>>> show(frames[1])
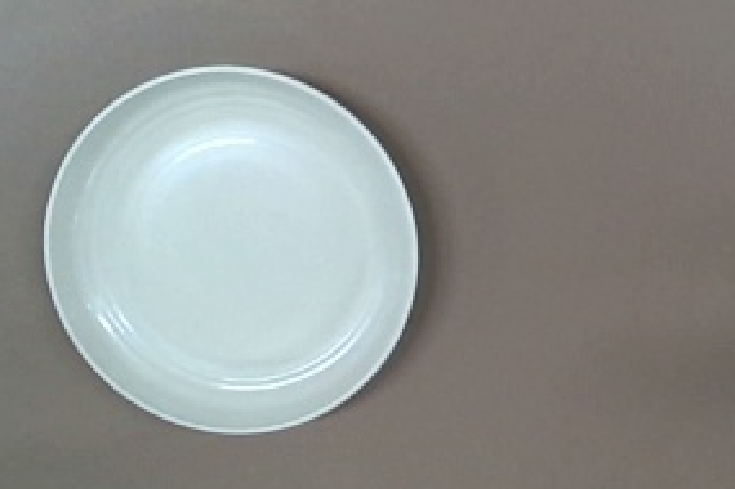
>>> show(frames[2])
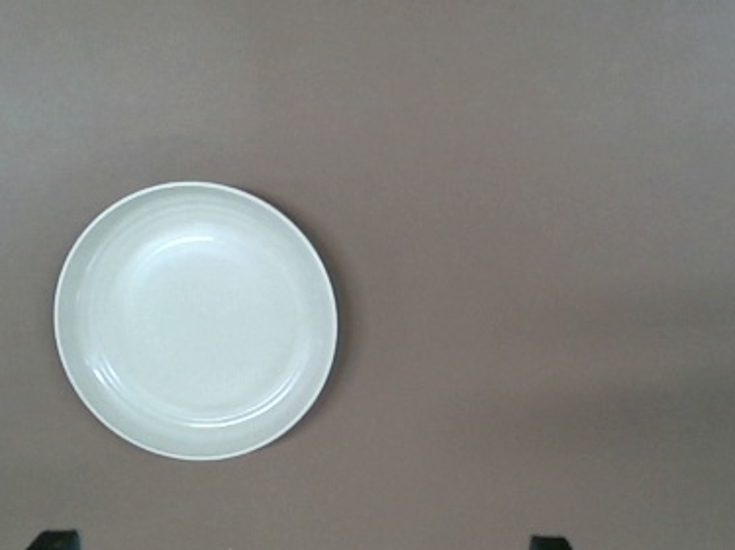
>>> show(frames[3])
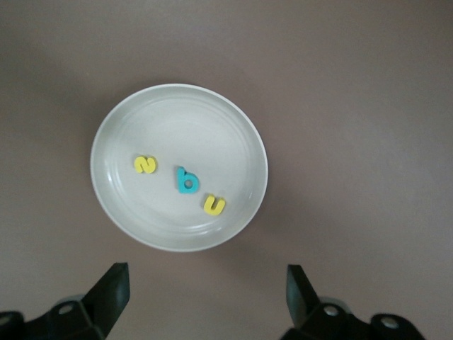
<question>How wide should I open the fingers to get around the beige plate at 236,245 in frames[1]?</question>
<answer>19.9 centimetres</answer>
